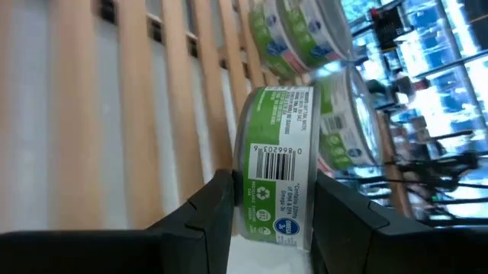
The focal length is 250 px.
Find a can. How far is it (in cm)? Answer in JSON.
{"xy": [277, 141], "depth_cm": 9.1}
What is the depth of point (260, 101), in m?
0.101
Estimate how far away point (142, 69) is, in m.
0.123
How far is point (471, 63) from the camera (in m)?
3.063
